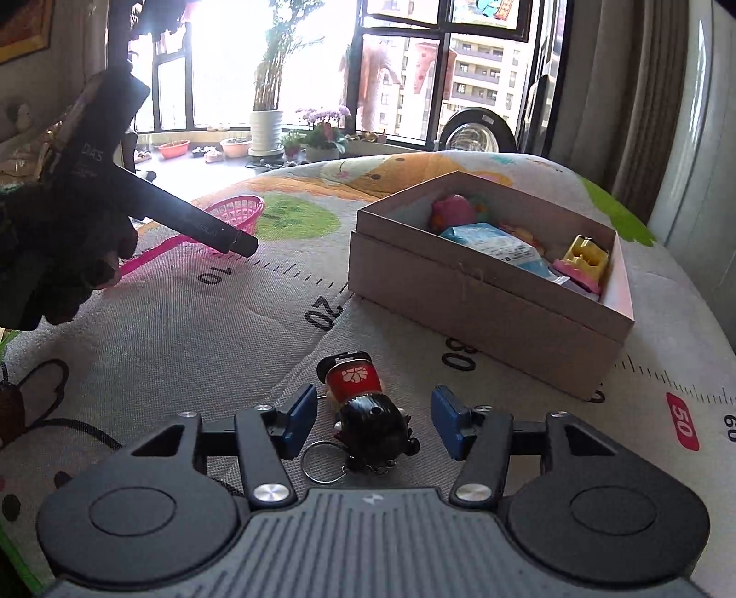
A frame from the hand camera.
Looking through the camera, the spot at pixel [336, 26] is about two thousand thirty-four millimetres away.
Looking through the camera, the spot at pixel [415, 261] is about two hundred twenty-six millimetres away.
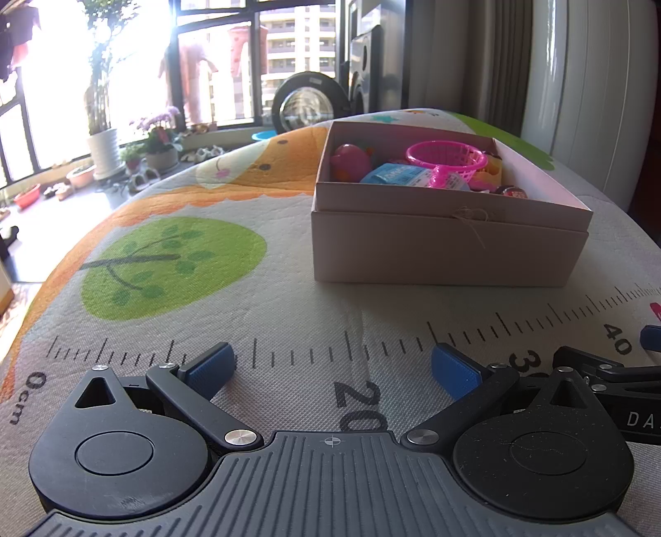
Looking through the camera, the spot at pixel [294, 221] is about two hundred fifty-nine millimetres away.
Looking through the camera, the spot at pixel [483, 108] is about five hundred fifty-four millimetres away.
